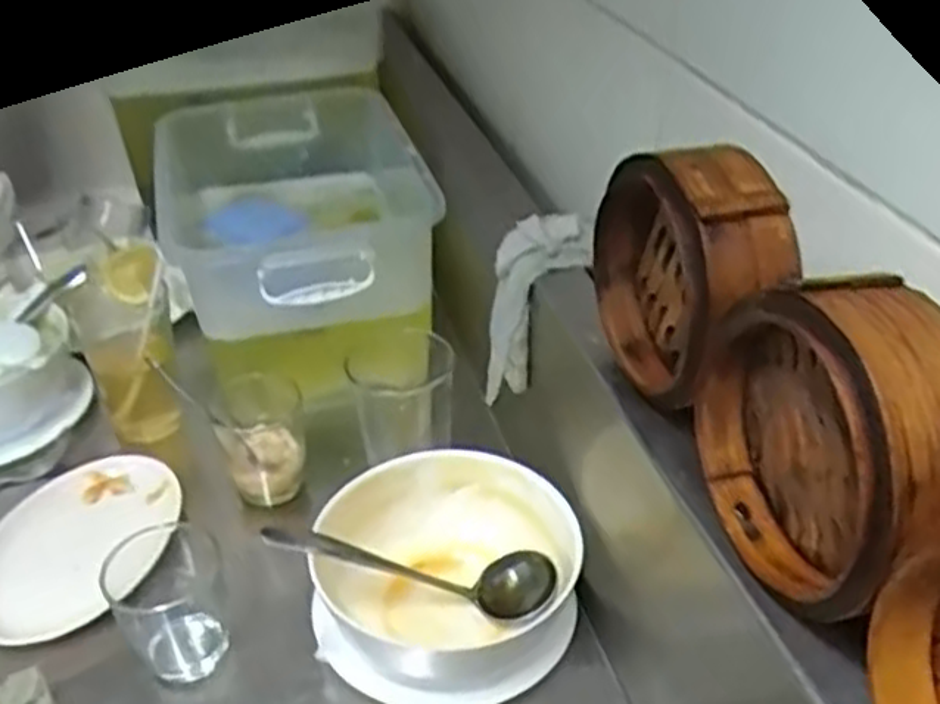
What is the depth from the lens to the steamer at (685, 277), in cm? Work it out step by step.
Opposite edges: (685, 148), (683, 408)
Real span across the view ≈ 15.0 cm
Span in pixels = √((685 − 683)² + (408 − 148)²) = 260 px
Focal length ≈ 930 px
Distance from the camera = focal length × real span ÷ span in pixels = 930 × 15.0 ÷ 260 = 53.7 cm
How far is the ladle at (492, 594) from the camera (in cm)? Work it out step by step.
Opposite edges: (266, 542), (555, 568)
Real span across the view ≈ 21.3 cm
Span in pixels = √((555 − 266)² + (568 − 542)²) = 290 px
Distance from the camera = focal length × real span ÷ span in pixels = 930 × 21.3 ÷ 290 = 68.3 cm
